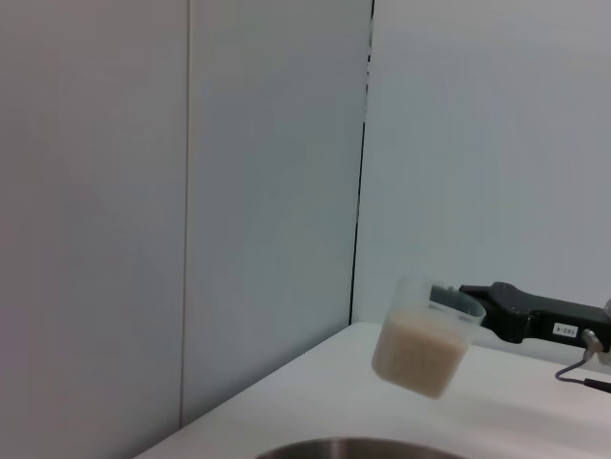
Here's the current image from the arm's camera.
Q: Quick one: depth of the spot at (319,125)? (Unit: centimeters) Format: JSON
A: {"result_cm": 77.2}
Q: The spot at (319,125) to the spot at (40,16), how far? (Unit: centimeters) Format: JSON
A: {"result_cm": 41.8}
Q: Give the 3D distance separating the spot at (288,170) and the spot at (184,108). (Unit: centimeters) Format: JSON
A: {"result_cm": 20.1}
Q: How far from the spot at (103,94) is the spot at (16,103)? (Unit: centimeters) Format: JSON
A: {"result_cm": 7.6}
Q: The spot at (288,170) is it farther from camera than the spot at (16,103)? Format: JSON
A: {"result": true}
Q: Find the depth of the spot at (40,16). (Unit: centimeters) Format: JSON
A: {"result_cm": 40.5}
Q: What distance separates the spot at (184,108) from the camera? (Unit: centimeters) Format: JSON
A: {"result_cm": 54.4}
